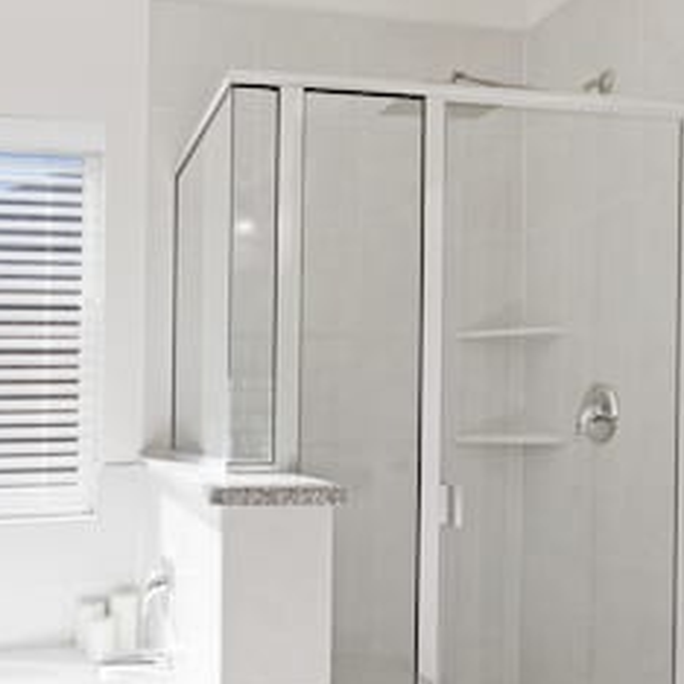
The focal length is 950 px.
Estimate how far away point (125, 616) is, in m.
2.528
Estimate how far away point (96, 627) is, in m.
2.531
